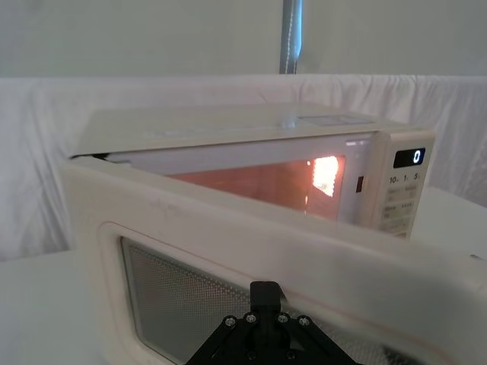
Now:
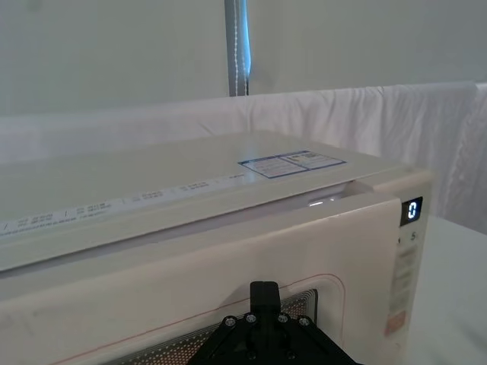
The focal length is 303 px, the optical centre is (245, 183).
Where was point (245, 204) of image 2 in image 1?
[307, 134]
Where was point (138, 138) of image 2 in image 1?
[213, 100]
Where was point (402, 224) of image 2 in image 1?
[408, 165]
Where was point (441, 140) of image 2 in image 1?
[467, 129]
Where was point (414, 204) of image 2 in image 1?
[418, 152]
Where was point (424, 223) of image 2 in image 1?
[425, 169]
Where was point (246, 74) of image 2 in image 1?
[296, 57]
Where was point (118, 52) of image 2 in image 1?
[193, 30]
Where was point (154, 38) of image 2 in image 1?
[222, 20]
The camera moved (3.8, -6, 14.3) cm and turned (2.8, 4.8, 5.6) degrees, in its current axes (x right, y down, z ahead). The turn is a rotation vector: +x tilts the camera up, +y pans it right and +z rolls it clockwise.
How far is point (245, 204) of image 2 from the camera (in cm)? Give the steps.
Same point in image 1: (307, 134)
Lens distortion: small
Without the rotation = (307, 134) rotated by (-2.8, -4.8, -5.6) degrees = (276, 145)
Disparity in y = 145 − 204 = -59 px
Pixels from centre = 145 − 183 = -38 px
Depth = (focal length × move down − pixels from centre × move ahead) / disparity = (303 × (-6) − (-38) × 14.3) / (-59) = (-1818 − (-543.4)) / (-59) = -1274.6 / (-59) = 21.6 cm
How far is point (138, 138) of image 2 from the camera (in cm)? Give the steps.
Same point in image 1: (213, 100)
Lens distortion: small
Without the rotation = (213, 100) rotated by (-2.8, -4.8, -5.6) degrees = (180, 119)
Disparity in x = 180 − 138 = 42 px
Pixels from centre = 180 − 245 = -65 px
Depth = (focal length × move right − pixels from centre × move ahead) / disparity = (303 × 3.8 − (-65) × 14.3) / 42 = (1151.4 − (-929.5)) / 42 = 2080.9 / 42 = 49.5 cm
